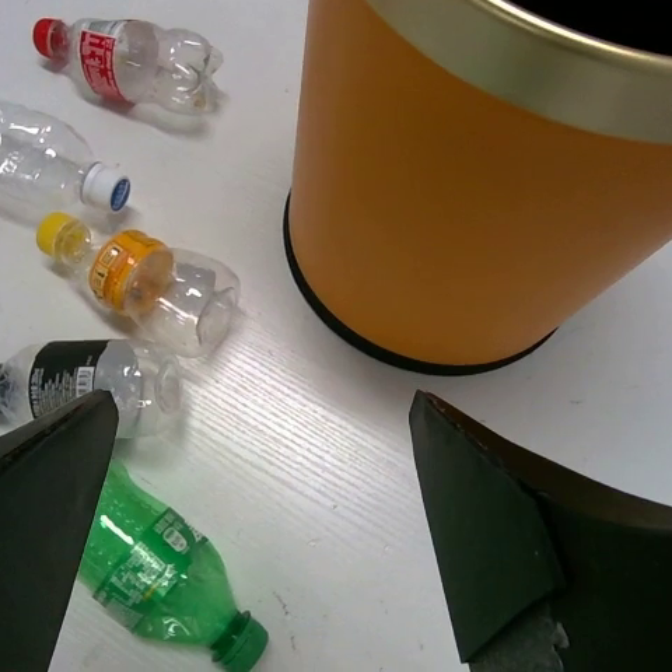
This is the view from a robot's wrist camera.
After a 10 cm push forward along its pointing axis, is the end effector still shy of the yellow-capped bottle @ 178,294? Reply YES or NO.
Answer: YES.
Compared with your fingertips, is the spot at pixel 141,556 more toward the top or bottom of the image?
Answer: Bottom.
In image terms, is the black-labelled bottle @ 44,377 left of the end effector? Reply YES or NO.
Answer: YES.
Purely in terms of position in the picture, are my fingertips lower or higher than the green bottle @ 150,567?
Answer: Higher.
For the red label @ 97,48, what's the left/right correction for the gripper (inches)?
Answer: Left 5.5 in.
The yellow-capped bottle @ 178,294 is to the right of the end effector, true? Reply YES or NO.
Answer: NO.
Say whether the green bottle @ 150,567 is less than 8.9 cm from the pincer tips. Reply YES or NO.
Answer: NO.
